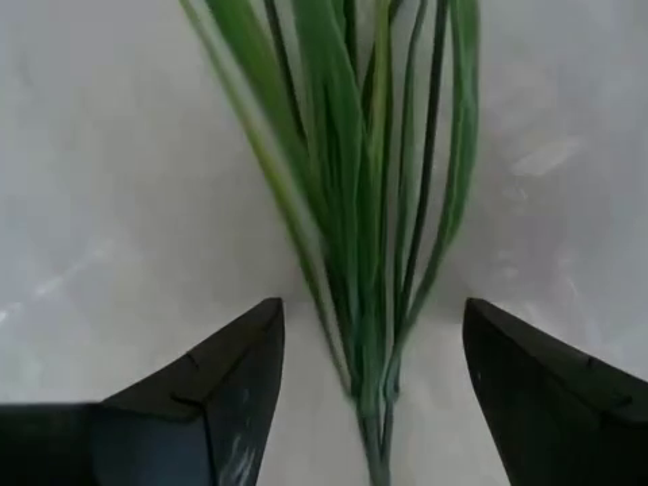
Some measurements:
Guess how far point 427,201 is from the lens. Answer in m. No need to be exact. roughly 0.11 meters
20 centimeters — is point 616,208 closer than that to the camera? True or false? true
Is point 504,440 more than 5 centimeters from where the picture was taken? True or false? true
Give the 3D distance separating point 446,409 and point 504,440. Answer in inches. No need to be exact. roughly 2 inches
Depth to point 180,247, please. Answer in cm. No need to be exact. roughly 11 centimeters
